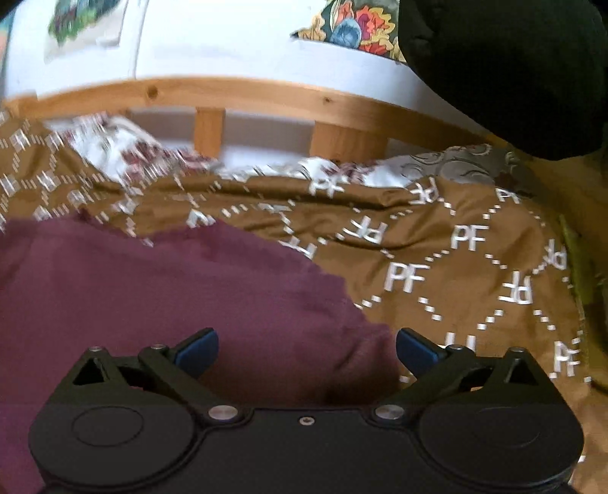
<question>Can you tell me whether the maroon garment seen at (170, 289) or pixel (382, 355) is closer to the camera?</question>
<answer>pixel (382, 355)</answer>
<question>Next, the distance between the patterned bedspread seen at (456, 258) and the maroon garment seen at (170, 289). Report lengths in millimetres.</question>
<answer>241</answer>
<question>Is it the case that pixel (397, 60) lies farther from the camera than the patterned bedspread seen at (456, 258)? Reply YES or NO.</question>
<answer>YES.</answer>
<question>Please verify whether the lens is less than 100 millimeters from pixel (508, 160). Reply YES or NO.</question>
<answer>NO.</answer>
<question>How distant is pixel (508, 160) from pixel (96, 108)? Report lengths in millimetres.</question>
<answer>673</answer>
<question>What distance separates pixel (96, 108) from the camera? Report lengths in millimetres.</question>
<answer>354</answer>
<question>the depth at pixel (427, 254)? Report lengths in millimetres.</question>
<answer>235</answer>
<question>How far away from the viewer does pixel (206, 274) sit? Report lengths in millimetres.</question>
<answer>222</answer>
